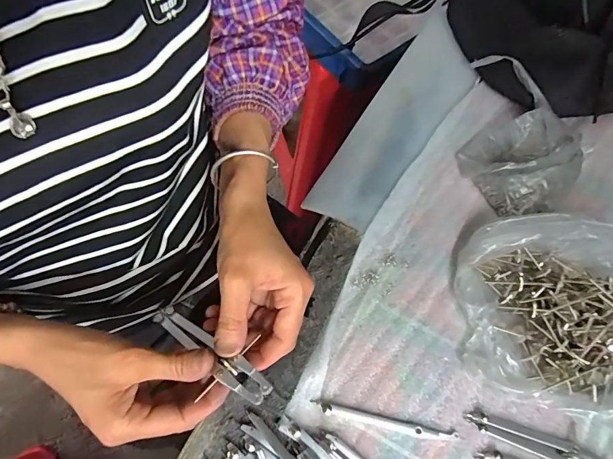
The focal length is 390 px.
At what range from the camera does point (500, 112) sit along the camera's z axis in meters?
0.480

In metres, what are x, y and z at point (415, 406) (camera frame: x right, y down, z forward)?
(0.095, 0.155, 0.328)

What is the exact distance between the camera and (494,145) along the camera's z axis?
1.480 ft

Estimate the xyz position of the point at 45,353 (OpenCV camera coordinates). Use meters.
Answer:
(-0.160, 0.077, 0.232)

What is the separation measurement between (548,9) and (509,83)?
0.073 m

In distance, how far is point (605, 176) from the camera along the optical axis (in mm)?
467

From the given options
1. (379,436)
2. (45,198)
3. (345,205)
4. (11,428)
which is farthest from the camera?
(11,428)

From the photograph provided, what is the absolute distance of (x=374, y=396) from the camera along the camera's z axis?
326 mm

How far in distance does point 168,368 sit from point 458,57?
47.3 cm

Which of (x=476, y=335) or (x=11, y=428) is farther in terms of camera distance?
(x=11, y=428)

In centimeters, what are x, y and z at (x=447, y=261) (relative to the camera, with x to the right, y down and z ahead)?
(13.9, 3.4, 38.8)

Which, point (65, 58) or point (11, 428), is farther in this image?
point (11, 428)

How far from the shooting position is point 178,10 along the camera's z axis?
0.732ft

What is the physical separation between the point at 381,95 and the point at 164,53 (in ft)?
1.021

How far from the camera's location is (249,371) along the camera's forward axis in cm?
25.5

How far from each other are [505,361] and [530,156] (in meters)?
0.245

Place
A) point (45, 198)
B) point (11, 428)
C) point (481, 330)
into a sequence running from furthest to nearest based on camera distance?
point (11, 428), point (481, 330), point (45, 198)

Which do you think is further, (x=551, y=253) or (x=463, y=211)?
(x=463, y=211)

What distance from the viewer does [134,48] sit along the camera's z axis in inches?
8.45

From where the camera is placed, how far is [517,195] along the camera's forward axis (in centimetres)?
40.6

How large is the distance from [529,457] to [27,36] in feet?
1.436

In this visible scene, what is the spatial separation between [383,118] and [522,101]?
0.157m

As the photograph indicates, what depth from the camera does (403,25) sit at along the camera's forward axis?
29.45 inches
